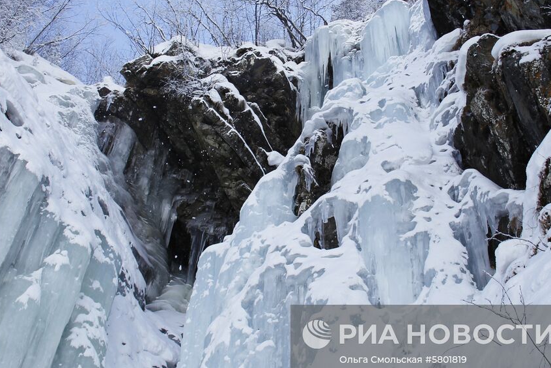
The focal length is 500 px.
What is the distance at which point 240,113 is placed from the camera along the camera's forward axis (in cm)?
1252

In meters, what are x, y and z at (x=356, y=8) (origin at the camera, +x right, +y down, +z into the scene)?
(3.48, -7.50, 21.02)

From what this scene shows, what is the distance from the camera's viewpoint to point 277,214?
30.7 ft

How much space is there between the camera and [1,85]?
8.88 metres

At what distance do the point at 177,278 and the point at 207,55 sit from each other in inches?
243

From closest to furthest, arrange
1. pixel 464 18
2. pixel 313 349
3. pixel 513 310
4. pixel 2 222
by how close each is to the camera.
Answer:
1. pixel 513 310
2. pixel 313 349
3. pixel 2 222
4. pixel 464 18

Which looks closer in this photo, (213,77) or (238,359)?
(238,359)

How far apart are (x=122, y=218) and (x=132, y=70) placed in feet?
13.1

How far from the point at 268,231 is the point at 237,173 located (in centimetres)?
374

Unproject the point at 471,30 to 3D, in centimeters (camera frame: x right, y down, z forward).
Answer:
(376, -294, 935)

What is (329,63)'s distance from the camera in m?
13.2

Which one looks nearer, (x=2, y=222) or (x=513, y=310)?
(x=513, y=310)

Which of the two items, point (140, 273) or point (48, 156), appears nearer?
point (48, 156)

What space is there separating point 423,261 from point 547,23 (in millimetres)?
4370

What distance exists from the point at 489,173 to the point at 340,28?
7.38 metres

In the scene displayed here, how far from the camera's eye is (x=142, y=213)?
13.9 m

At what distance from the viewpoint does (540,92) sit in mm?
6282

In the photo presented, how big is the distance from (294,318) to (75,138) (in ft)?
28.5

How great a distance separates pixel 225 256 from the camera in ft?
30.4

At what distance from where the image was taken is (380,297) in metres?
6.98

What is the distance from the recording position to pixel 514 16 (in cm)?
829

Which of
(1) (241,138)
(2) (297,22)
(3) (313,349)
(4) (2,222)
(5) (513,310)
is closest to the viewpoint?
(5) (513,310)

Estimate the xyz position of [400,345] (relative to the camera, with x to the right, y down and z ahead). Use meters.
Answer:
(1.57, 2.01, 6.49)
